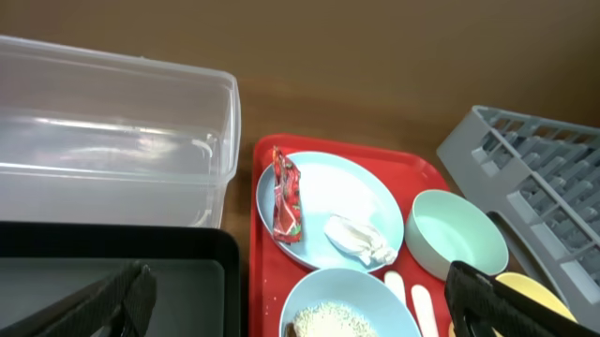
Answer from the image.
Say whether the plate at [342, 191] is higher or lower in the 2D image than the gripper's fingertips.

In the 2D image, the plate at [342, 191] appears higher than the gripper's fingertips.

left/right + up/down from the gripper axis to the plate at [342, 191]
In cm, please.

It's 5.7 cm right and 13.7 cm down.

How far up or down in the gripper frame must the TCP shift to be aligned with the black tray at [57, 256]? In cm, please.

You'd move 11.3 cm down.

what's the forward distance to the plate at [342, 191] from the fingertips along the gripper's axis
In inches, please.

About 11.4 in.

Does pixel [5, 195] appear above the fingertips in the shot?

Yes.

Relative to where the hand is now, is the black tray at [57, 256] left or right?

From what I can see, left.

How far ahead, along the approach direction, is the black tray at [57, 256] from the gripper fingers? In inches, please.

I'd say 5.2 in.

